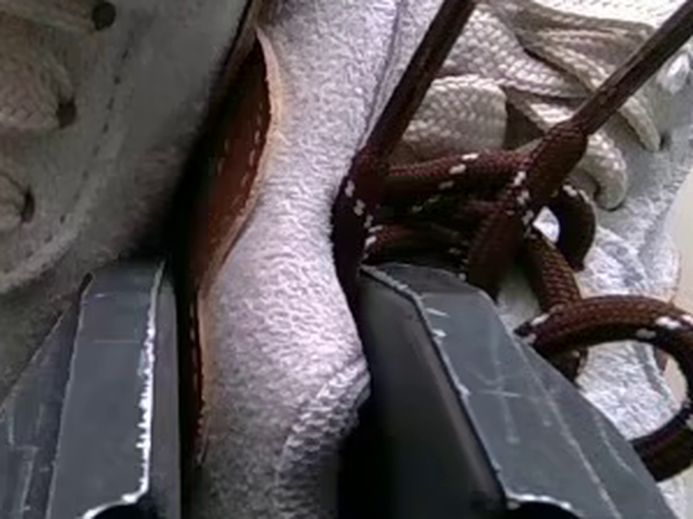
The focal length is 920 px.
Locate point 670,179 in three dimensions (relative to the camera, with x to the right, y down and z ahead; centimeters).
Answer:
(4.1, -1.0, 12.4)

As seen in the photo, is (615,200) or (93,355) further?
(615,200)

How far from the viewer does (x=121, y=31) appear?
88mm

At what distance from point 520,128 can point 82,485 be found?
0.066m

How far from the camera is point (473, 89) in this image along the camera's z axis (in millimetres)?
101

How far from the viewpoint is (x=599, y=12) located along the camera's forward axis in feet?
0.354

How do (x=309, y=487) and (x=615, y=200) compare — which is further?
(x=615, y=200)

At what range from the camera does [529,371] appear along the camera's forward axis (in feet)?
0.247

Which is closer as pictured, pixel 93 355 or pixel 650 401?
pixel 93 355

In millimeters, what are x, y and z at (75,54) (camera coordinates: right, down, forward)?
(-27, -20, 87)

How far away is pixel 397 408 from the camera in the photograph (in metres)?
0.078

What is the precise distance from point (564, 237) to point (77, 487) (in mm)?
64

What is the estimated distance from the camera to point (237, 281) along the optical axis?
88mm

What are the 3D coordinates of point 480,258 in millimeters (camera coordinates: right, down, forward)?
(13, 0, 97)

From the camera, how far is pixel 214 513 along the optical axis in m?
0.082

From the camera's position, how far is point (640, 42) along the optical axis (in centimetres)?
10.9

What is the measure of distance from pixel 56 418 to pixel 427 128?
2.08 inches

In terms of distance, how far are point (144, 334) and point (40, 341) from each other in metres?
0.018

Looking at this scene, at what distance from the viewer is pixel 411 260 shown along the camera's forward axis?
0.102m

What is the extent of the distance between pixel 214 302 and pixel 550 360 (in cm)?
3.3
